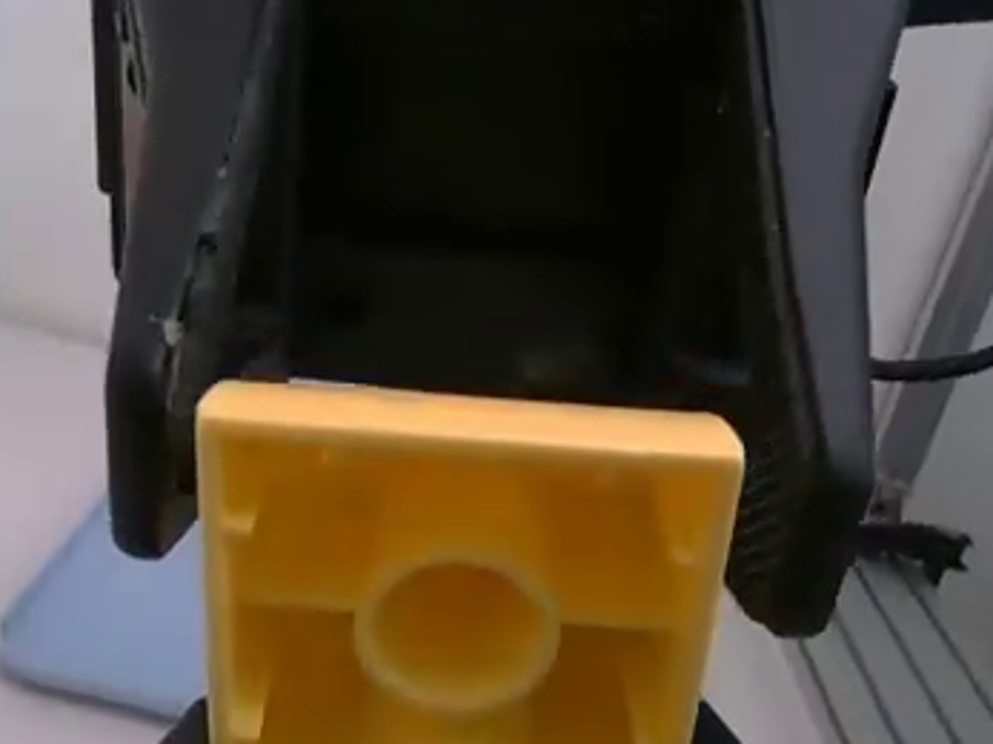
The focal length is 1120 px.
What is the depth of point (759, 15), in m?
0.109
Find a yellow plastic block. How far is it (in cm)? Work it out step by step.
Pixel: (462, 702)
Edge pixels: (211, 682), (694, 706)
Span in pixels = sqrt((694 - 211)**2 + (706 - 682)**2) = 484 px
Actual span ~ 3.2 cm
Distance from the camera = focal length * actual span / span in pixels = 1120 * 3.2 / 484 = 7.4 cm
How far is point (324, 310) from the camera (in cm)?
14.7
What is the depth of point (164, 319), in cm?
7.6
